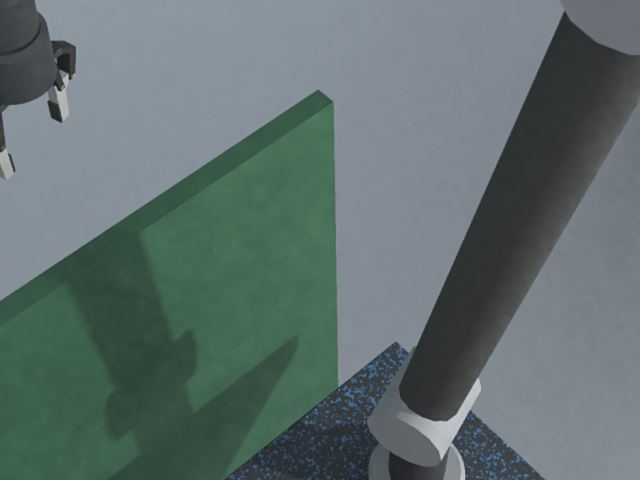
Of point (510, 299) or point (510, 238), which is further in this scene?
point (510, 299)

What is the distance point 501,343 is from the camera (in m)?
1.905

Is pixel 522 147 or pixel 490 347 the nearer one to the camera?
pixel 522 147

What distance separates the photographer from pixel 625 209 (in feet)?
6.776

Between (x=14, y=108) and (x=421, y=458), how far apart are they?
1586 millimetres

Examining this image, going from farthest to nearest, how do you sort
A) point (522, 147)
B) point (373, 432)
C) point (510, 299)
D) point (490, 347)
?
point (373, 432) > point (490, 347) > point (510, 299) > point (522, 147)

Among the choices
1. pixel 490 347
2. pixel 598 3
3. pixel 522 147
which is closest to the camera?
pixel 598 3

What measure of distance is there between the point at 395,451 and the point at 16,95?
0.408 m

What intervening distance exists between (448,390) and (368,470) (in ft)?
0.738

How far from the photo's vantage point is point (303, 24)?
93.20 inches

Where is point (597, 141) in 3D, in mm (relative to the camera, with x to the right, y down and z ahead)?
(137, -48, 549)

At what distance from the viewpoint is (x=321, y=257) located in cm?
112.3

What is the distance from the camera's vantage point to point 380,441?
90.7 cm

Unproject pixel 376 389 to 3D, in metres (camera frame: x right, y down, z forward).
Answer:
(0.055, 0.146, 1.089)

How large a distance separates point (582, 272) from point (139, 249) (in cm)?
125.4

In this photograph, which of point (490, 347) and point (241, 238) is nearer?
point (490, 347)

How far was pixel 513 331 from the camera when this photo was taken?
1919 mm

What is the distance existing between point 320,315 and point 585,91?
0.718m

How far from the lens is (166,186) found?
212.0 centimetres

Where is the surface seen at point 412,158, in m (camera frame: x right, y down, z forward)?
(0.178, -0.157, 2.147)

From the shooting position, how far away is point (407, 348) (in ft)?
6.245

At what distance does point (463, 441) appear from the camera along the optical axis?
105.5 cm

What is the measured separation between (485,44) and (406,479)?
1.513 metres
